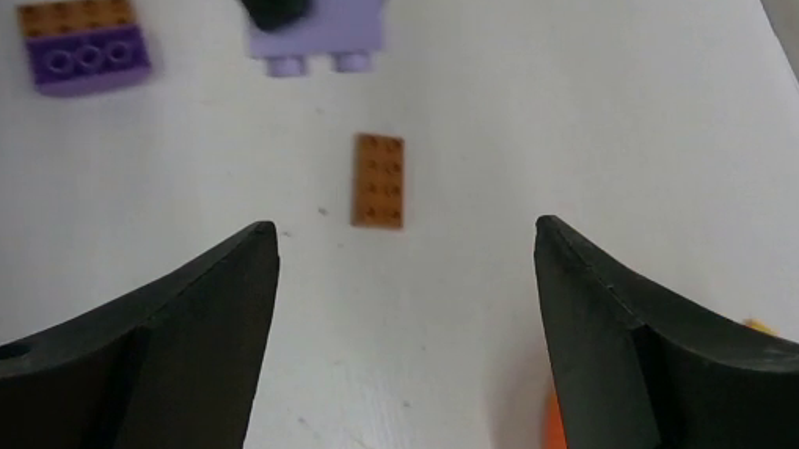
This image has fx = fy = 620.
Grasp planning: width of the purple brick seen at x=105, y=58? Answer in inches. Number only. 1.4
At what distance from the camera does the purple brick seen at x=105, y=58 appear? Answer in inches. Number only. 14.6
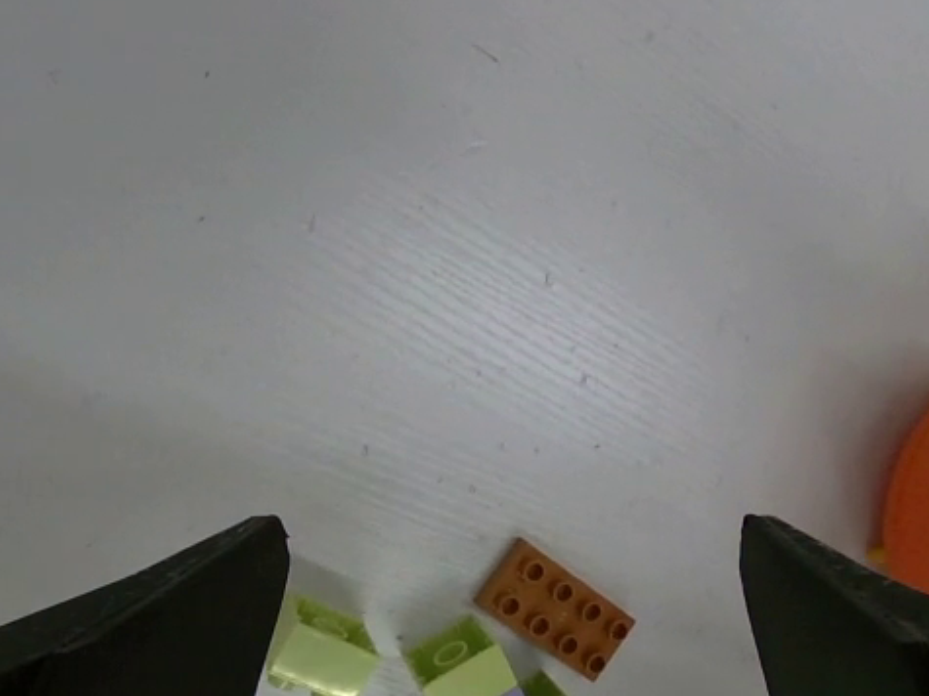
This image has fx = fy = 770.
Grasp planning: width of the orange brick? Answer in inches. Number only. 1.2
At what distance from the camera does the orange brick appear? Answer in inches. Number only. 11.9
